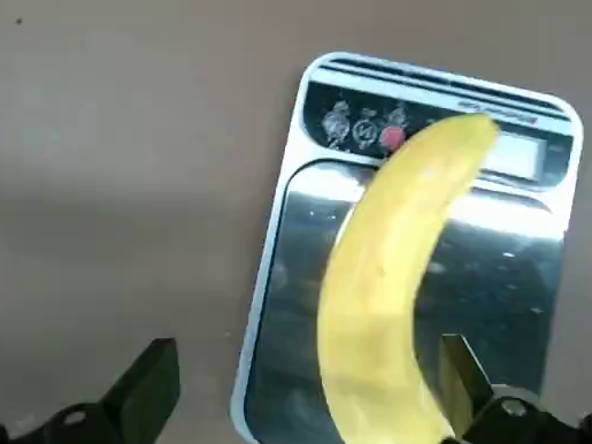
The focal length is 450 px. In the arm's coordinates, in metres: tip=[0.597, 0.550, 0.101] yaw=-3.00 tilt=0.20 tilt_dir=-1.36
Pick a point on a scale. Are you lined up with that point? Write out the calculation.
Scale: at (312, 252)
Where the gripper would land: (319, 317)
Offset right in the image ~ -0.005 m
Offset up in the image ~ 0.026 m
Image right, in the arm's axes = (cos(yaw), sin(yaw)) = (cos(-3.00), sin(-3.00)) = (-0.990, -0.141)
Image up, in the arm's axes = (-sin(yaw), cos(yaw)) = (0.141, -0.990)
Move = offset right * image right + offset up * image up = -0.005 * (-0.990, -0.141) + 0.026 * (0.141, -0.990) = (0.009, -0.025) m
Target = tip + move = (0.597, 0.550) + (0.009, -0.025) = (0.606, 0.525) m
Length of the move = sqrt(0.009**2 + (-0.025)**2) = 0.027 m
Lined up (within 0.02 m)? 0.027 >= 0.02, so no
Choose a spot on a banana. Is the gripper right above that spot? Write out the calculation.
Banana: at (386, 273)
Where the gripper would land: (319, 317)
Offset right in the image ~ 0.029 m
Offset up in the image ~ 0.019 m
Image right, in the arm's axes = (cos(yaw), sin(yaw)) = (cos(-3.00), sin(-3.00)) = (-0.990, -0.141)
Image up, in the arm's axes = (-sin(yaw), cos(yaw)) = (0.141, -0.990)
Move = offset right * image right + offset up * image up = 0.029 * (-0.990, -0.141) + 0.019 * (0.141, -0.990) = (-0.026, -0.023) m
Target = tip + move = (0.597, 0.550) + (-0.026, -0.023) = (0.571, 0.527) m
Length of the move = sqrt((-0.026)**2 + (-0.023)**2) = 0.035 m
Lined up (within 0.02 m)? 0.035 >= 0.02, so no
